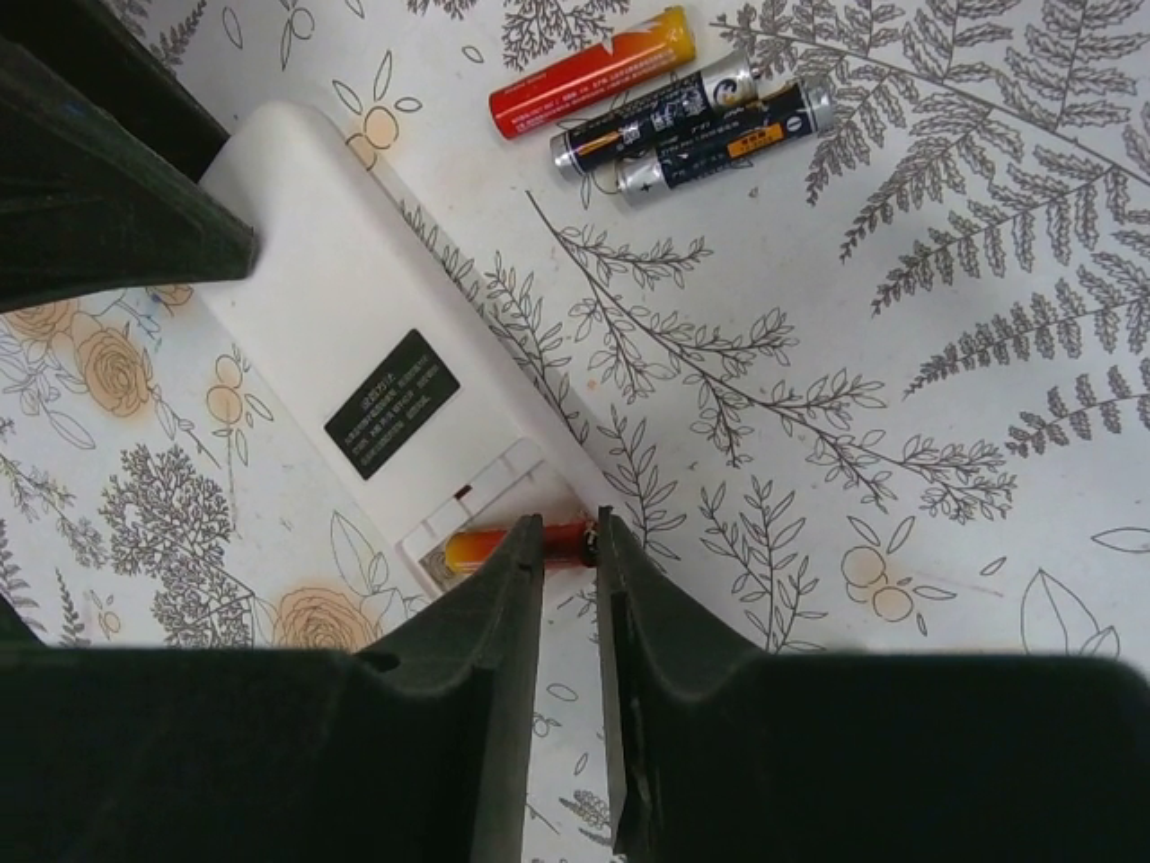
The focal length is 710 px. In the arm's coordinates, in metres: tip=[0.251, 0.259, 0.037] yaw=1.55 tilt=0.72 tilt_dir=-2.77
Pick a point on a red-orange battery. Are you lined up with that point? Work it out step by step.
Red-orange battery: at (656, 45)
Where the gripper would land if lowered vertically: (585, 514)
Gap right in the picture: about 0.014 m
Gap up in the picture: about 0.095 m
Picture right, in the arm's axes = (cos(yaw), sin(yaw)) = (cos(1.55), sin(1.55)) = (0.021, 1.000)
Picture up, in the arm's axes = (-sin(yaw), cos(yaw)) = (-1.000, 0.021)
Move = gap right * picture right + gap up * picture up = 0.014 * (0.021, 1.000) + 0.095 * (-1.000, 0.021) = (-0.095, 0.016) m
Goal = tip + move = (0.251, 0.259) + (-0.095, 0.016) = (0.156, 0.275) m
Distance to move = sqrt((-0.095)^2 + 0.016^2) = 0.096 m
Lined up (within 0.02 m)? 0.096 >= 0.02, so no
